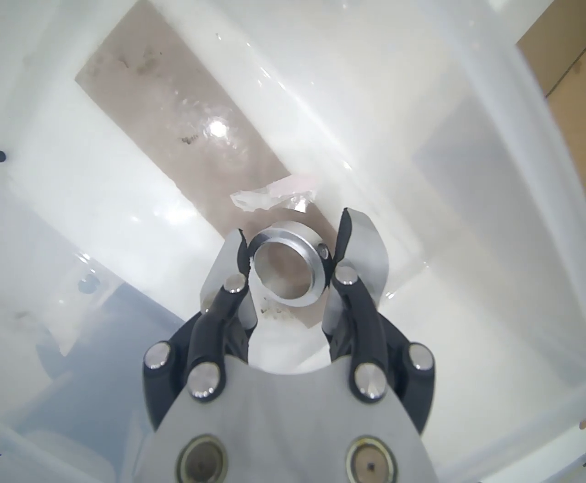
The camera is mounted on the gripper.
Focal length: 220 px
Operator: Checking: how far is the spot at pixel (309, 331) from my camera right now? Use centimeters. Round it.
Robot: roughly 17 centimeters
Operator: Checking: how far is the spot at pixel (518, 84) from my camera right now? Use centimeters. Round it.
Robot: roughly 12 centimeters
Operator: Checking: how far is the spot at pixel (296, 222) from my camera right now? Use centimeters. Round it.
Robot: roughly 14 centimeters
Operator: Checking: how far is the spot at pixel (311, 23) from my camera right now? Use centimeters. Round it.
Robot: roughly 11 centimeters
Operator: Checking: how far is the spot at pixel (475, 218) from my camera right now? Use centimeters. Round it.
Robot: roughly 14 centimeters
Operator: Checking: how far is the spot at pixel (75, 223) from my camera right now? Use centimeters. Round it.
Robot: roughly 14 centimeters
